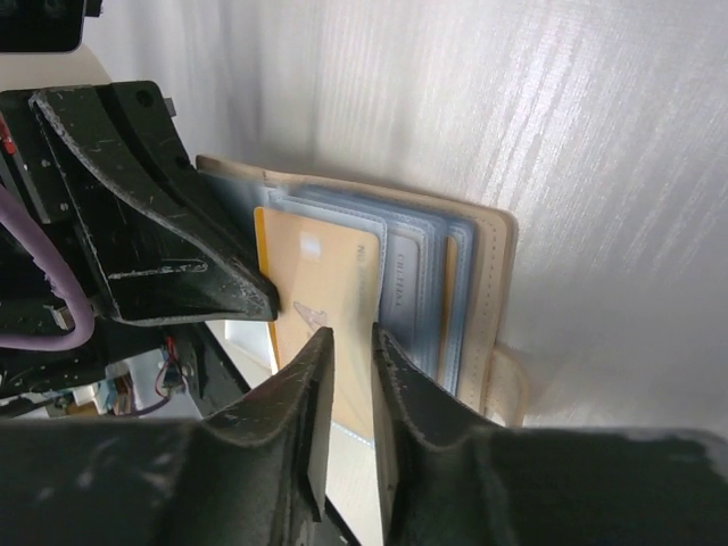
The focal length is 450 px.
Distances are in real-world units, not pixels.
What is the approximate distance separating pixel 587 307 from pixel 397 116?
0.080 meters

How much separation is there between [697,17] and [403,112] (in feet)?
0.251

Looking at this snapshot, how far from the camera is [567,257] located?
0.109 m

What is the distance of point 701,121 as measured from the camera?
82 mm

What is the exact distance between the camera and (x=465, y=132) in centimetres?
12.3

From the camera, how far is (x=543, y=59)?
10.1cm

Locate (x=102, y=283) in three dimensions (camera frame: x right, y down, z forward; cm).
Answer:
(-11.3, 0.3, 19.2)

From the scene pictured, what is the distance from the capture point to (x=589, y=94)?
0.095 metres

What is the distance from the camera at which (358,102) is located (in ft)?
0.504

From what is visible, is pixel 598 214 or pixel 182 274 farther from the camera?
pixel 182 274

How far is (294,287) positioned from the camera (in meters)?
0.167

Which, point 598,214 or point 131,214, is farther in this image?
point 131,214

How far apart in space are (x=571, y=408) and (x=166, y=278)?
0.536ft

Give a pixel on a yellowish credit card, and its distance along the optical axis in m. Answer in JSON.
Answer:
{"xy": [313, 279], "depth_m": 0.159}

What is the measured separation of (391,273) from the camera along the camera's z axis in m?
0.142

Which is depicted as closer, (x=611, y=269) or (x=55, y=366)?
(x=611, y=269)

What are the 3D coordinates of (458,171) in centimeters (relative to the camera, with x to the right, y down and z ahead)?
(2.7, -3.0, 12.8)

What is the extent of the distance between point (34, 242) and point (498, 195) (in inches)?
6.83
